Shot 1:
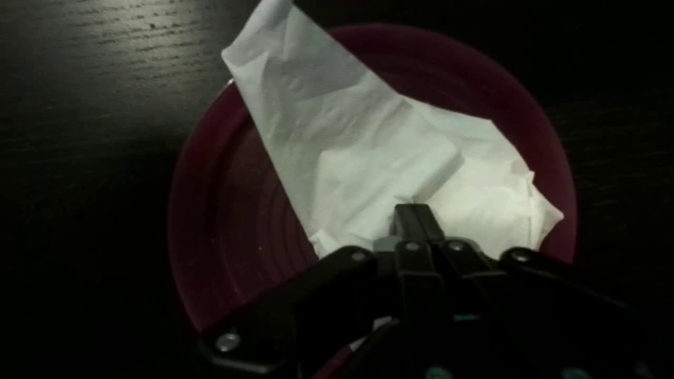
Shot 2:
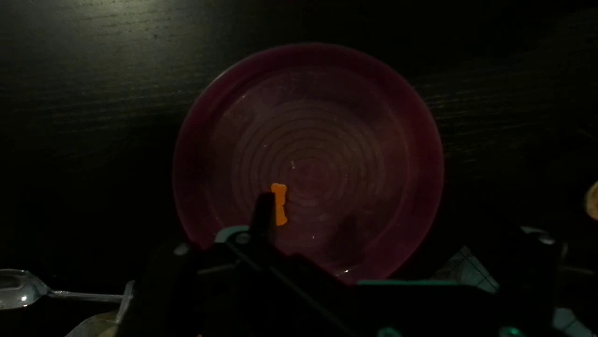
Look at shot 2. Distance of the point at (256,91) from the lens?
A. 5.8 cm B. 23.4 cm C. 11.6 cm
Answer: B. 23.4 cm
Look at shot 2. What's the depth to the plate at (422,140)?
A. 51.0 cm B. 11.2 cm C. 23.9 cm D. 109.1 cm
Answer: C. 23.9 cm
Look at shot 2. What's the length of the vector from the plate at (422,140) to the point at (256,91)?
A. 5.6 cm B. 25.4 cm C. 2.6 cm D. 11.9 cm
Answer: D. 11.9 cm
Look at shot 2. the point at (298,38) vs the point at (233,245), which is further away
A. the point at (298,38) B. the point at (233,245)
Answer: A. the point at (298,38)
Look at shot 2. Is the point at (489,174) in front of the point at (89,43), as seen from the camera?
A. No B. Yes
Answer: A. No
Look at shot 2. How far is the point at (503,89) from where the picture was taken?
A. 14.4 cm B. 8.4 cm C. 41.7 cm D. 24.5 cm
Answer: D. 24.5 cm
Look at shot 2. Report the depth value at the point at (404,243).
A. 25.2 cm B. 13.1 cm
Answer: A. 25.2 cm
